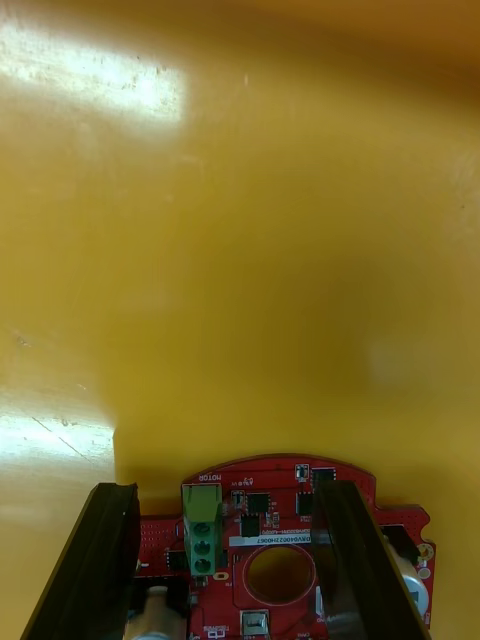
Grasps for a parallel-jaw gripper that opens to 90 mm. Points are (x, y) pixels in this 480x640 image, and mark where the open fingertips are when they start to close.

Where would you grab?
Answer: [[146, 520], [262, 520]]

